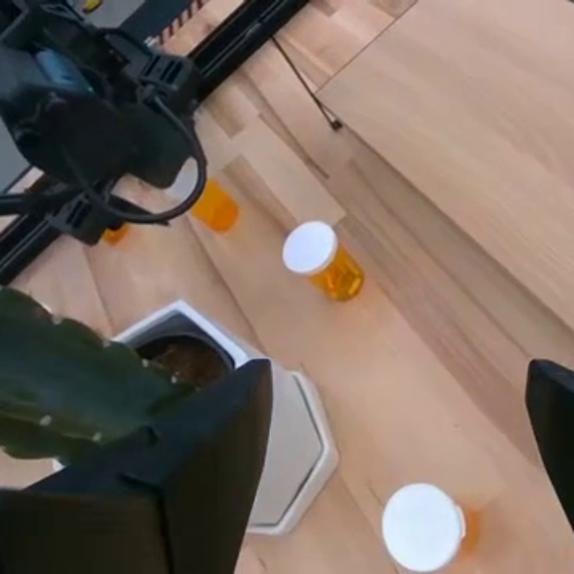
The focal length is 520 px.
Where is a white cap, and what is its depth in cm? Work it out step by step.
Location: (421, 517)
Edges: (383, 527), (464, 527)
Apparent span = 464 − 383 = 81 px
Physical span ≈ 4.5 cm
Distance = focal length × physical span ÷ apparent span = 520 × 4.5 ÷ 81 = 28.9 cm
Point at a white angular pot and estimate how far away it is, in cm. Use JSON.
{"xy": [302, 456], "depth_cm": 35.7}
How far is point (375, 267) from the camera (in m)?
0.447
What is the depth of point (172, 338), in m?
0.334
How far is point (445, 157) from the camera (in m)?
0.407
